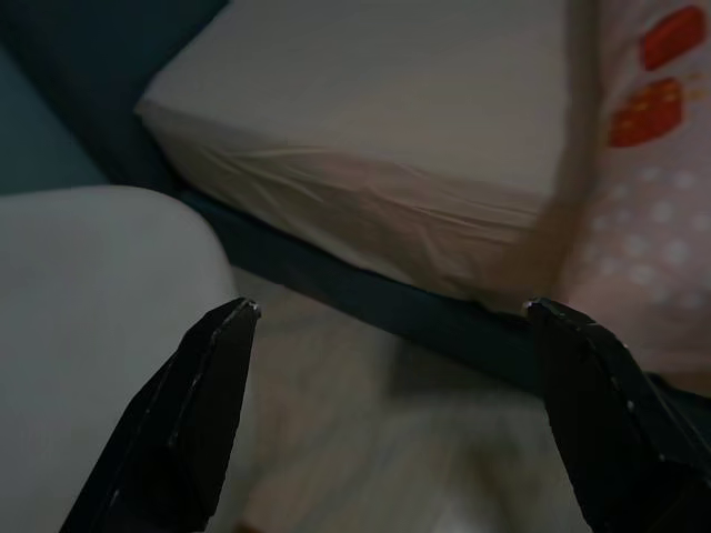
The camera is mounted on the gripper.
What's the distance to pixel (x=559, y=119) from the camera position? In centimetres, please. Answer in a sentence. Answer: Looking through the camera, pixel (x=559, y=119) is about 50.0 cm away.
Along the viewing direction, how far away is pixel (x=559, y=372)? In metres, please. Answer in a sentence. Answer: The camera is separated from pixel (x=559, y=372) by 0.093 m.
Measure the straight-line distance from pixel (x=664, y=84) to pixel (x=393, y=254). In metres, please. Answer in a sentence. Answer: The distance separating pixel (x=664, y=84) and pixel (x=393, y=254) is roughly 0.332 m.
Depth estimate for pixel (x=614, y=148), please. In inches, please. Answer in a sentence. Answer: The estimated depth of pixel (x=614, y=148) from the camera is 14.1 in.
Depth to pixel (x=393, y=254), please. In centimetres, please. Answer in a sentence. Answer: Pixel (x=393, y=254) is at a depth of 59.0 cm.
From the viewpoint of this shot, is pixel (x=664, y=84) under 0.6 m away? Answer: Yes.
